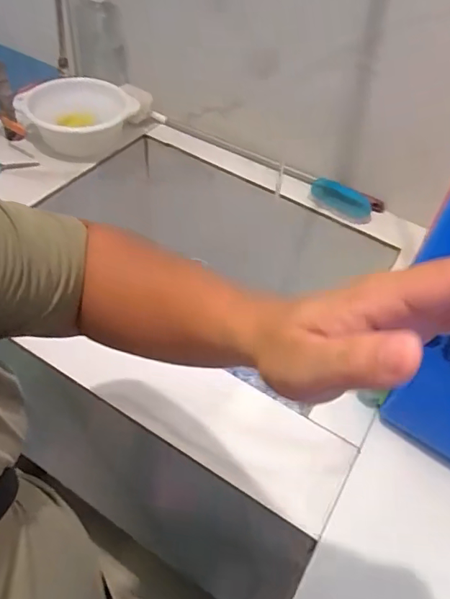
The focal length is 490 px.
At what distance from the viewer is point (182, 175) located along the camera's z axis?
1.03 metres

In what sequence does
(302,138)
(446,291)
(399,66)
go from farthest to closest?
1. (302,138)
2. (399,66)
3. (446,291)

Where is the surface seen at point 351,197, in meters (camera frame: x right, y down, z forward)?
(0.239, -0.193, 0.928)

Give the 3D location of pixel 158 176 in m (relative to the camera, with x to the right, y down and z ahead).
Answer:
(-0.142, -0.262, 1.043)

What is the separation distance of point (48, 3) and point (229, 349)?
0.92 meters

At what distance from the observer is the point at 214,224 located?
1.05 meters

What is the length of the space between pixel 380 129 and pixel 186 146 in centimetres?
39.1

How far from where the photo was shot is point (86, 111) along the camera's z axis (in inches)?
41.18

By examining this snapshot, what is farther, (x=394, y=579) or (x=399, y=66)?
(x=399, y=66)

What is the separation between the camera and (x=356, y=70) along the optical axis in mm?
817

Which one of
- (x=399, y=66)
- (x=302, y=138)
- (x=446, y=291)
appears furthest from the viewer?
(x=302, y=138)

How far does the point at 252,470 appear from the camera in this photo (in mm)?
589

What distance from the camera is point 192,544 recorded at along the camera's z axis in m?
0.80

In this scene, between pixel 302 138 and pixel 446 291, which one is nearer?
pixel 446 291

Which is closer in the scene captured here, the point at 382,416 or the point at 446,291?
the point at 446,291

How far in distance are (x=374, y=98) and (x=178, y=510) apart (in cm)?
75.6

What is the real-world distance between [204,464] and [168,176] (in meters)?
0.64

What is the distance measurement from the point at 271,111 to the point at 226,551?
78.7cm

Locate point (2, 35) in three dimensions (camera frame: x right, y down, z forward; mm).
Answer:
(-524, -622, 1143)

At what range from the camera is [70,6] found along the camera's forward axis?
99.8 cm

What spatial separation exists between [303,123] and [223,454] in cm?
65.6

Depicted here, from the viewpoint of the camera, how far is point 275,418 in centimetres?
63.0

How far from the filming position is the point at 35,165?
95.8 cm
